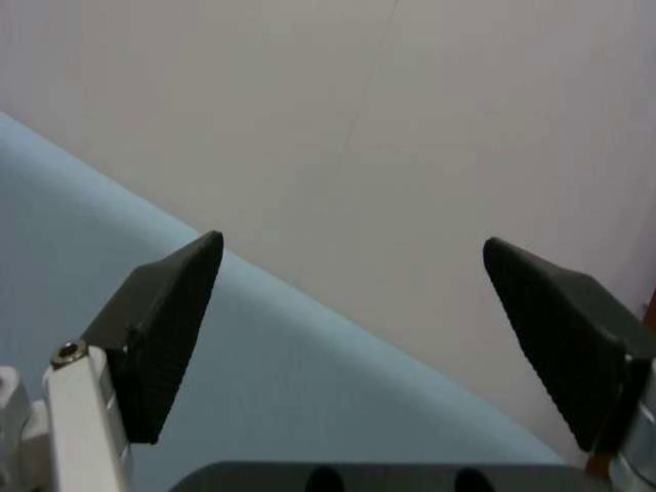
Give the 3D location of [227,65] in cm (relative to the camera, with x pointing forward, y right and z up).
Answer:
(60.2, -17.7, 25.1)

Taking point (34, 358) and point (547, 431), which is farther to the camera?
point (547, 431)

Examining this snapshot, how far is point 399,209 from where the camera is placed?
2.206 ft

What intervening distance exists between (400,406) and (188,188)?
50.0 centimetres

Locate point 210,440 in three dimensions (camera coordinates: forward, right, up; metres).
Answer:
(0.554, -0.191, -0.240)

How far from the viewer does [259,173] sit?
63.7 centimetres

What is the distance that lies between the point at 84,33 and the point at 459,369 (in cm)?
87.5

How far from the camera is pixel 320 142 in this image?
0.643 m

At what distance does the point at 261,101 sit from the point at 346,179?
195 mm

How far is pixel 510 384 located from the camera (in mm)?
743

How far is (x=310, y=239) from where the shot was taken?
0.662m

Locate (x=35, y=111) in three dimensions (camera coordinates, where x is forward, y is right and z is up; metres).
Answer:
(0.583, -0.511, 0.183)

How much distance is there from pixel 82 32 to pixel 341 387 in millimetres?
652

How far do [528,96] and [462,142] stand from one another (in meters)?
0.157

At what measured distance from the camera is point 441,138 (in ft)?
2.173

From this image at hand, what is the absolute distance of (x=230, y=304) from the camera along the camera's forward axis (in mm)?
550

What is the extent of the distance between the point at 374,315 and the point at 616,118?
0.608 m

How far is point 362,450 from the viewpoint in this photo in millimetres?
600

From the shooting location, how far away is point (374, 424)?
1.973 feet

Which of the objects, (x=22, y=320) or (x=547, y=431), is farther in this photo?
(x=547, y=431)
